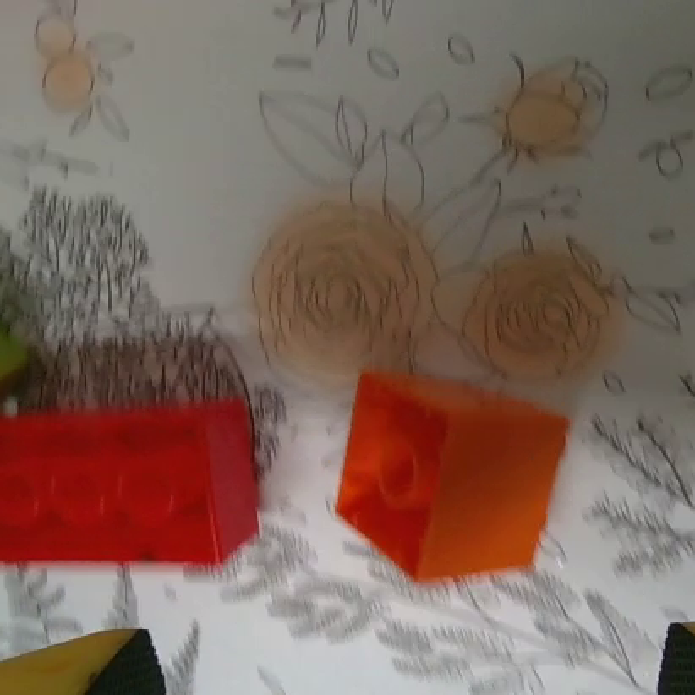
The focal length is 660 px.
If you edit the photo so the orange lego seen at (450, 474) and the red lego seen at (95, 482) trade places, would the red lego seen at (95, 482) then be on the left or right of the orange lego seen at (450, 474)?

Right

Which way should the gripper move sideways to back away from the red lego seen at (95, 482), right or left, from the camera's view?

Right

